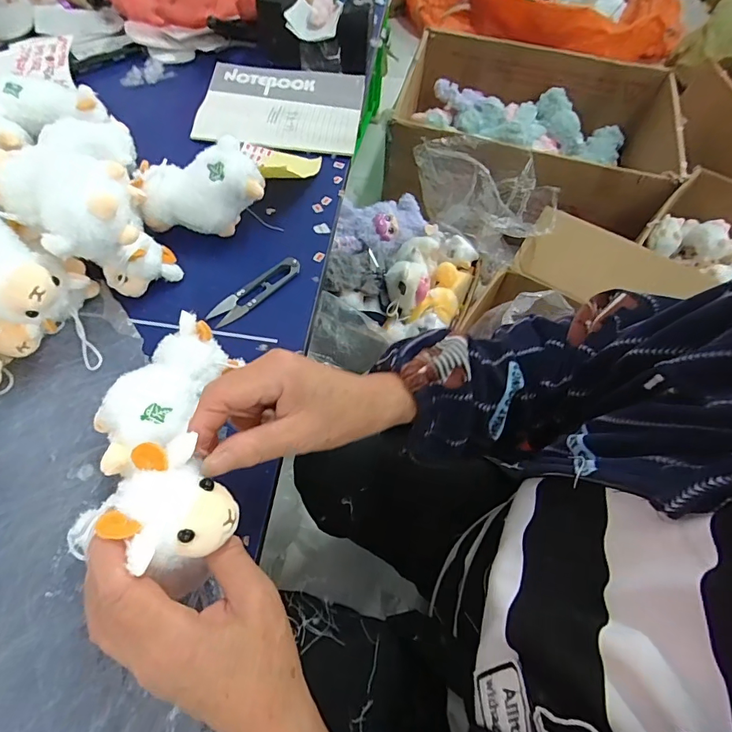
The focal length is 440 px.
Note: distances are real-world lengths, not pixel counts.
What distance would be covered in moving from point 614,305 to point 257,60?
0.55 m

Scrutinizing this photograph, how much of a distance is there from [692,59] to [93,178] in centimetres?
214.2

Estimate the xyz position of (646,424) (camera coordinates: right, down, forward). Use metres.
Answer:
(0.163, 0.034, 0.254)

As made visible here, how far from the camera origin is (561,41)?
1567mm

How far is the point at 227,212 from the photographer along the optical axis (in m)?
0.43

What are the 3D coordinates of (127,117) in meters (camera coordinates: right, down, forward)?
(-0.297, -0.310, 0.545)

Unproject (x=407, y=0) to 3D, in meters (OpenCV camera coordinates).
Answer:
(0.159, -1.386, 1.656)

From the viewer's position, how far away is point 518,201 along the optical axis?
82.1 centimetres

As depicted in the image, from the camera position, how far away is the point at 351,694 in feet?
1.25

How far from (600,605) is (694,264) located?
104.4 cm

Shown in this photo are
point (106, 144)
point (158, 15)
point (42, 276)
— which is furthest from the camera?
point (158, 15)

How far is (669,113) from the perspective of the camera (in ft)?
4.10

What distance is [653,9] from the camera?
6.137 feet

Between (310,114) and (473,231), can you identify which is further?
(473,231)

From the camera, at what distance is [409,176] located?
1.23 meters

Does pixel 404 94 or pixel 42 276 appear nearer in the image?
pixel 42 276

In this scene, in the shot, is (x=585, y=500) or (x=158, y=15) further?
(x=158, y=15)

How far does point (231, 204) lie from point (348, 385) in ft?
0.83

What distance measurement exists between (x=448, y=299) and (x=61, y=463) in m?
0.63

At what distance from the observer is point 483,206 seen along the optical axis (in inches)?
27.94

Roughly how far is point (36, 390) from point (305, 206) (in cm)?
31.3

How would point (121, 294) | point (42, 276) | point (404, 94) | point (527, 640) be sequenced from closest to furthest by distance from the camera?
point (527, 640)
point (42, 276)
point (121, 294)
point (404, 94)

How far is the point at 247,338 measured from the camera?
1.323 feet
